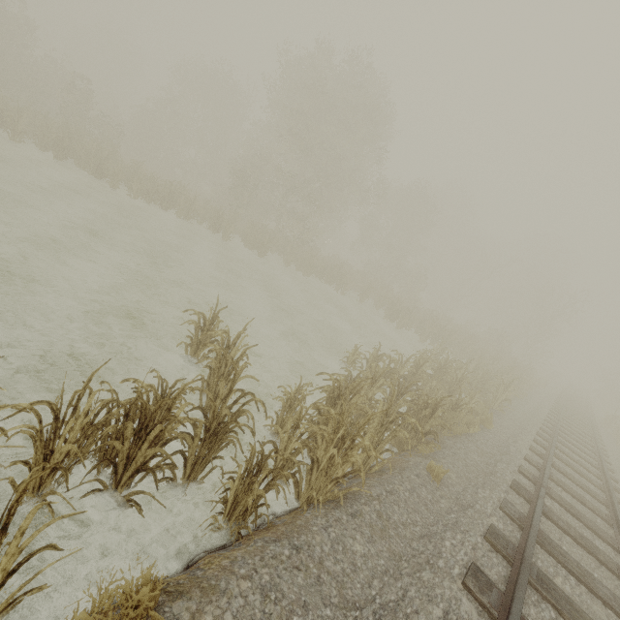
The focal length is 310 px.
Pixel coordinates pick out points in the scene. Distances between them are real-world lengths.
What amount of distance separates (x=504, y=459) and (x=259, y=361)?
21.8 ft

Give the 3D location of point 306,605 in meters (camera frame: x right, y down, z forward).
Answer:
(-0.03, 2.64, 2.76)

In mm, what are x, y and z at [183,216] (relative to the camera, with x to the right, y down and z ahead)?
(-7564, -5593, 18547)

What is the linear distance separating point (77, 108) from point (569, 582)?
32.5 meters

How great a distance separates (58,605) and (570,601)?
6.00 meters

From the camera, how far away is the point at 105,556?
320 cm

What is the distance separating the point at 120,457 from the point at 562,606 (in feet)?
18.8

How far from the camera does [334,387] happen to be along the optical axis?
5.55 m

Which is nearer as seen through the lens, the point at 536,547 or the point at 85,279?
the point at 536,547

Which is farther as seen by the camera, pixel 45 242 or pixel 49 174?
pixel 49 174

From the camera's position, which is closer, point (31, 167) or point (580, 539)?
point (580, 539)

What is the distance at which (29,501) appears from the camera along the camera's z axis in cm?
302

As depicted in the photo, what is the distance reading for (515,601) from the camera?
11.3 feet

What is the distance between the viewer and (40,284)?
22.5ft

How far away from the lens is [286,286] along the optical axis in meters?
17.2

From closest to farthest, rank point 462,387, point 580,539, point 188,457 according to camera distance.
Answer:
point 188,457
point 580,539
point 462,387

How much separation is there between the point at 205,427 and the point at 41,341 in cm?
358

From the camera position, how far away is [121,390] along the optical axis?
527 centimetres

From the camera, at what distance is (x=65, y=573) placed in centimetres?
295

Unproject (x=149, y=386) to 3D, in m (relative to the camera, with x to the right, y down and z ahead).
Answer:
(-1.78, 0.84, 3.43)

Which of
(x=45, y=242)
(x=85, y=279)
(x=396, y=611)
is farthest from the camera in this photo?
(x=45, y=242)
